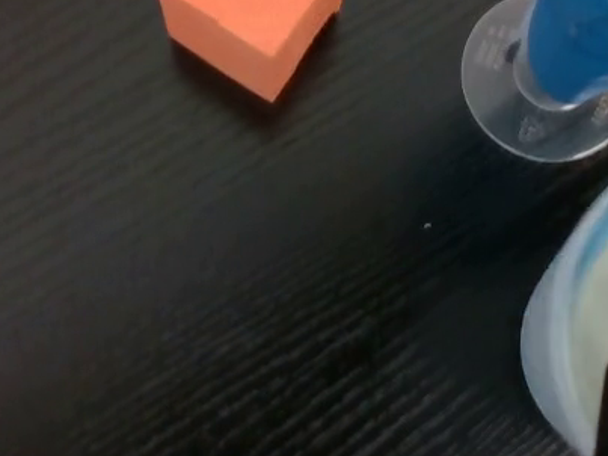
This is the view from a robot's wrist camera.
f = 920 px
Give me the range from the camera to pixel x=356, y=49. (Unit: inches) Close to 11.3 inches.
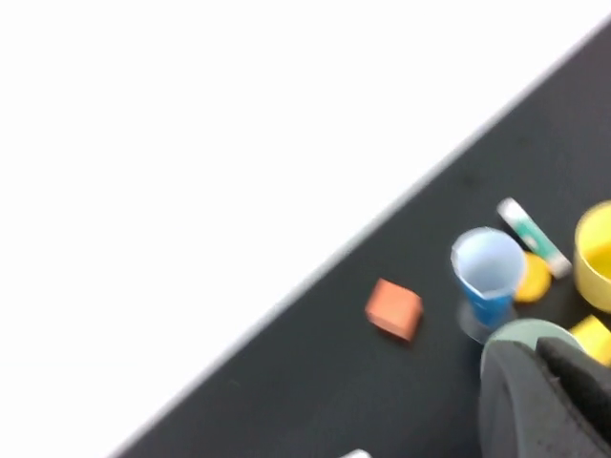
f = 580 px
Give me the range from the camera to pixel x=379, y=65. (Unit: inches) Close to 19.6 inches.
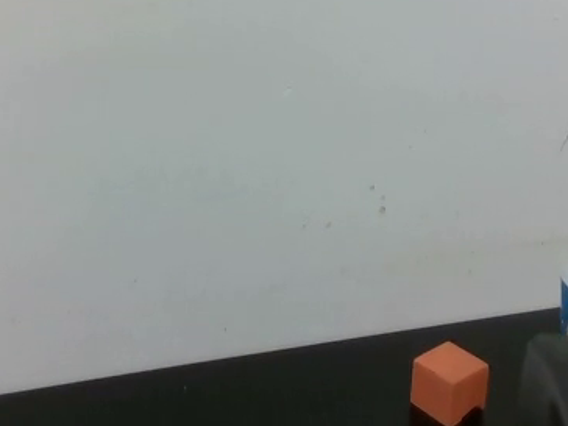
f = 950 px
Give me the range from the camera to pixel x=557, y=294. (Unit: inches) Close to 31.8 inches.
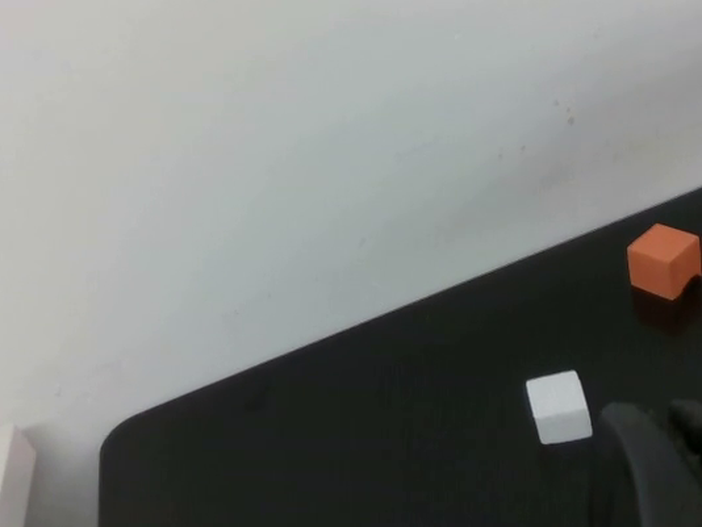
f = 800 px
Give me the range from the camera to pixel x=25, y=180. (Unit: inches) Close to 21.3 inches.
